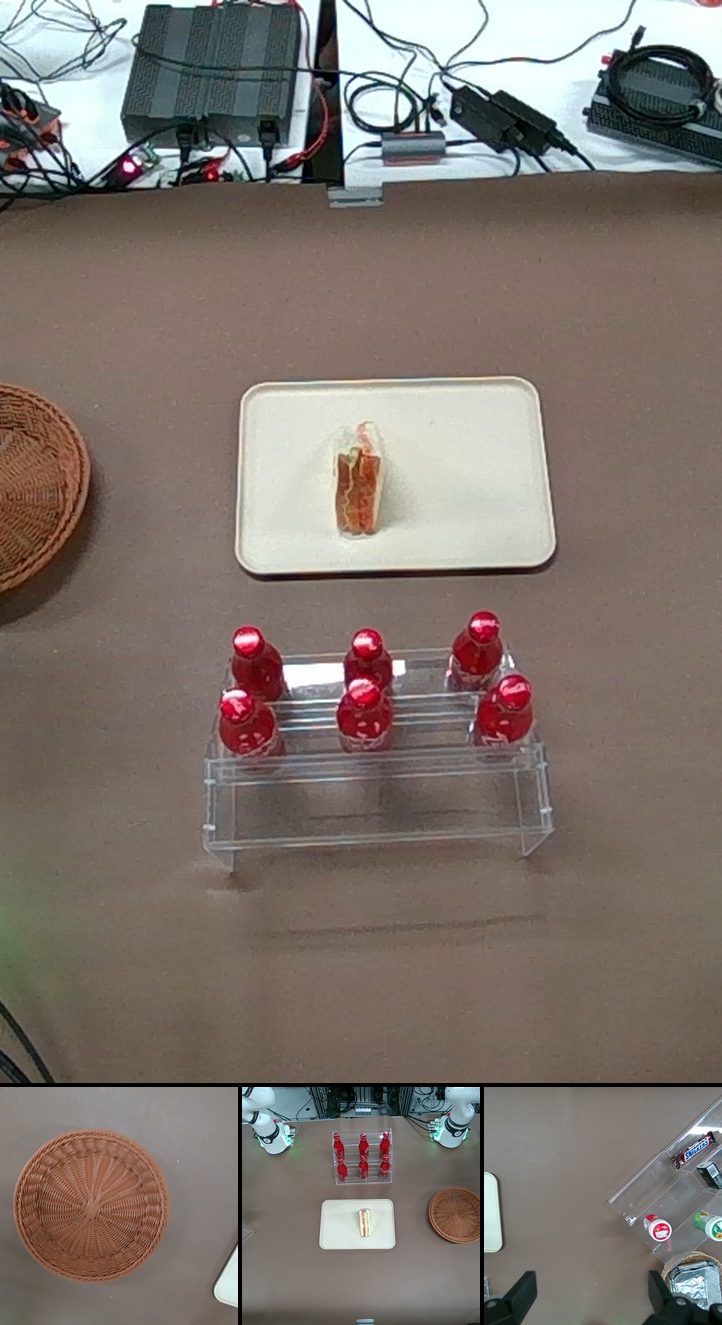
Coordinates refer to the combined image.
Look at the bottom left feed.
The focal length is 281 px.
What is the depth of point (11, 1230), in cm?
60.4
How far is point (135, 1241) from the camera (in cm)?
58.2
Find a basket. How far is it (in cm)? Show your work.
Location: (91, 1206)
Endpoints: (36, 1260), (145, 1151)
Apparent size = sqrt((145 - 36)^2 + (1260 - 1151)^2) = 154 px
True size ≈ 28.9 cm
Distance = focal length * true size / apparent size = 281 * 28.9 / 154 = 52.7 cm
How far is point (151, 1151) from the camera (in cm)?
54.0
